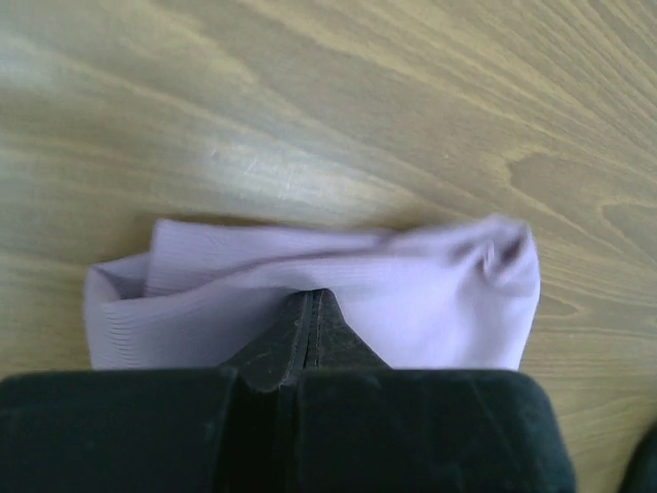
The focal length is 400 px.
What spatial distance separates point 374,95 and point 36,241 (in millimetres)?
128

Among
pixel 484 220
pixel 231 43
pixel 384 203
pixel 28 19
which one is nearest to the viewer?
pixel 28 19

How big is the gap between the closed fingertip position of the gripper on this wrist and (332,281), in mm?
12

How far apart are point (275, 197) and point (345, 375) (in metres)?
0.12

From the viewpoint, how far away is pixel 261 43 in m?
0.14

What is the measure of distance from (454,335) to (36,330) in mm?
178

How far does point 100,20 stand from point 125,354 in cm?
10.1

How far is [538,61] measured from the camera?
20.3 centimetres

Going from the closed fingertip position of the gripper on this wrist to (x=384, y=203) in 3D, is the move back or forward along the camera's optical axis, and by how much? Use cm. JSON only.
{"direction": "forward", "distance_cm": 2.7}

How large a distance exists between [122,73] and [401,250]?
0.12 metres

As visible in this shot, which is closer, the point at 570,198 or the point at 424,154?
the point at 424,154

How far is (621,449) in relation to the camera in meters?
0.40

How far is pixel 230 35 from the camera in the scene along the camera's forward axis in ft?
0.42

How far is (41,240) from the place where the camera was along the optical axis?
118mm

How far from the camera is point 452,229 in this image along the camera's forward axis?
0.640 ft

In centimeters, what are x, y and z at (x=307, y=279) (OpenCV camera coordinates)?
(-0.9, 1.0, 15.3)

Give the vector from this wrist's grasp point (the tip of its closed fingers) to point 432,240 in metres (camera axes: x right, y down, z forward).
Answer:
(0.053, -0.022, 0.037)

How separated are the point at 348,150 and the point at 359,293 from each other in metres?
0.06

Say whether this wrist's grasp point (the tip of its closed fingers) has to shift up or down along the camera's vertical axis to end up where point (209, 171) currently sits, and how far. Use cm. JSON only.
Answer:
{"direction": "up", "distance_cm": 4.4}

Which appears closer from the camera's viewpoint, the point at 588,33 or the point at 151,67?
the point at 151,67

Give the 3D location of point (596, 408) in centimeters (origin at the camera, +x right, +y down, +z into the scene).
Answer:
(23.1, 13.6, 34.5)

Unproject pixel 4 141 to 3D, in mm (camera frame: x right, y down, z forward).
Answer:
(-89, -30, 108)

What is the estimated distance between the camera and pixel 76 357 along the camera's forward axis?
130 mm

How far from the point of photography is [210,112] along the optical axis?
0.13m

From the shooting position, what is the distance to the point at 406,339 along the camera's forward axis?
0.19 m

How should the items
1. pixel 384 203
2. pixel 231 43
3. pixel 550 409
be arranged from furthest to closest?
pixel 384 203, pixel 231 43, pixel 550 409

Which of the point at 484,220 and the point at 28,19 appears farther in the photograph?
the point at 484,220
